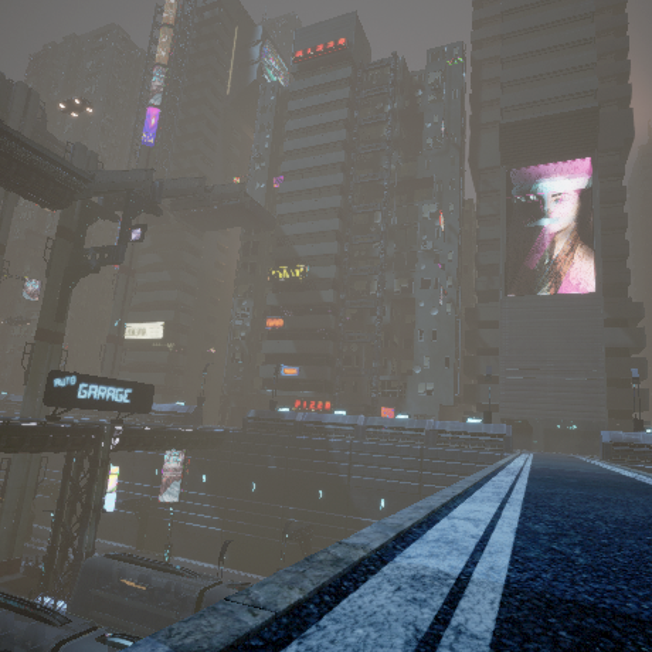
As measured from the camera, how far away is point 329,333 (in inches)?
2081

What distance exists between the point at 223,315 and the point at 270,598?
246 feet

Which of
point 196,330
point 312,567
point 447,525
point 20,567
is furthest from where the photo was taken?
point 196,330

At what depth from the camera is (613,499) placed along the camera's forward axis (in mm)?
6979

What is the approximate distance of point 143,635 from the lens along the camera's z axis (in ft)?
73.9

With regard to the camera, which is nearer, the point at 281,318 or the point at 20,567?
the point at 20,567

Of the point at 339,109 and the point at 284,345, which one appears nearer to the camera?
the point at 284,345

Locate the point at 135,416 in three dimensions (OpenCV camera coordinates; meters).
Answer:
(-20.35, 9.69, 49.00)

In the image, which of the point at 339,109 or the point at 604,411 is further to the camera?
the point at 339,109

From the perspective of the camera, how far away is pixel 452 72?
56553 millimetres

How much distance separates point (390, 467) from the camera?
36020mm

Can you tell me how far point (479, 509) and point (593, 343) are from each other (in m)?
43.5

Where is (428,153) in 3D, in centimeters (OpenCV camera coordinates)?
(1252, -2081, 5533)

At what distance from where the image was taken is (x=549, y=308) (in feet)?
145

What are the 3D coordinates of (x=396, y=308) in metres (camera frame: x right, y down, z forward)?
(8.59, -2.10, 55.03)

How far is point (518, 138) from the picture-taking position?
4754cm

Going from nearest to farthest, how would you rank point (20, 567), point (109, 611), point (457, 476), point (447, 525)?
point (447, 525) < point (109, 611) < point (457, 476) < point (20, 567)

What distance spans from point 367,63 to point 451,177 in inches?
800

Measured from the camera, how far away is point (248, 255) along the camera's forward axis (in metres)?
61.6

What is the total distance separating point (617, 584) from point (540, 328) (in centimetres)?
4573

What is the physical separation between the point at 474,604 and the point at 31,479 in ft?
143

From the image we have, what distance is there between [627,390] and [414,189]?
32583mm

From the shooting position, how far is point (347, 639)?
1717 millimetres
